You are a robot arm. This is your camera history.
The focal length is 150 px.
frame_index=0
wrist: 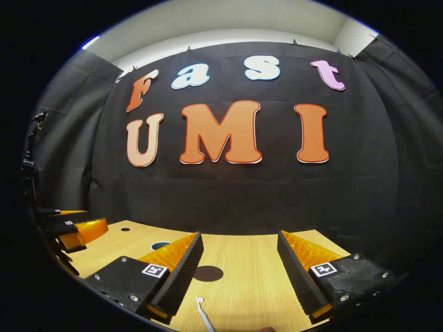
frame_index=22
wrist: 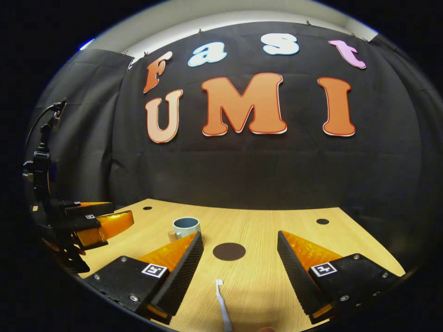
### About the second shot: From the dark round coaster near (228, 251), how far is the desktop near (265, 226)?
~188 mm

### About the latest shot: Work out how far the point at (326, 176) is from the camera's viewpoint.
486 mm from the camera.

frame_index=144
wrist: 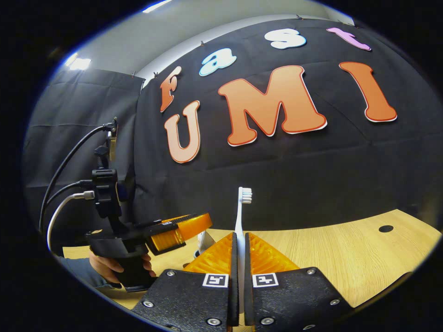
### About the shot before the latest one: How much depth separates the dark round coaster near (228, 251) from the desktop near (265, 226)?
Around 130 mm, I think.

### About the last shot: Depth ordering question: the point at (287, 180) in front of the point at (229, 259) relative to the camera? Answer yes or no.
no

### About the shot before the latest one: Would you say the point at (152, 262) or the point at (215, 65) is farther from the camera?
The point at (215, 65).

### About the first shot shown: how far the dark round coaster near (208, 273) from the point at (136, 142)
They're about 788 mm apart.

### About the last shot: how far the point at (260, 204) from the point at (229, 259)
Approximately 455 mm.

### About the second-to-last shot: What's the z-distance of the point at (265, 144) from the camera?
Approximately 557 mm.

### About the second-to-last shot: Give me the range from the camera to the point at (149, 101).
757 mm.

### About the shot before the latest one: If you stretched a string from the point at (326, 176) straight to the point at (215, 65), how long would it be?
About 768 mm.

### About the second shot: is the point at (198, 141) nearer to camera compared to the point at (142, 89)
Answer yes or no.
yes

